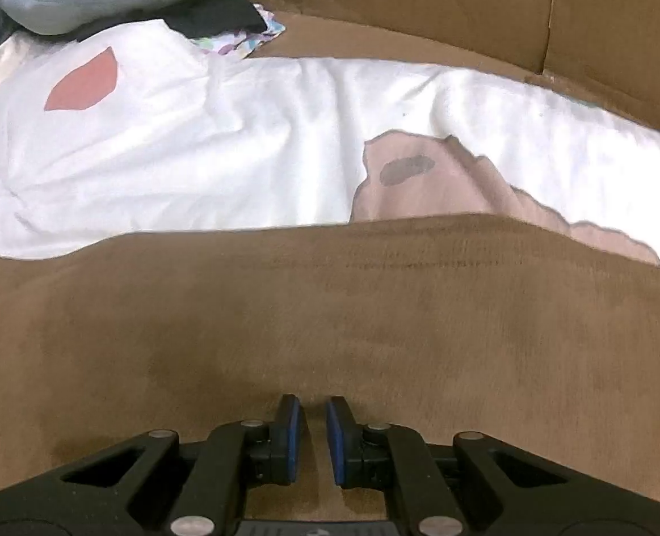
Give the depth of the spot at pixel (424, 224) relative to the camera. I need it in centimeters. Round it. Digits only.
19

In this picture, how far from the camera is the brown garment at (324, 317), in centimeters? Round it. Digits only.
17

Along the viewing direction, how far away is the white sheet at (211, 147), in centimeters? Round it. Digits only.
26

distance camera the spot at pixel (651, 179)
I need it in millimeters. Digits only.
214

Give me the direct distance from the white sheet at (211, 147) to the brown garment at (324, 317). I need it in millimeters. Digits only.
146

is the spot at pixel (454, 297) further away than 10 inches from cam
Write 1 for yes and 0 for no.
0

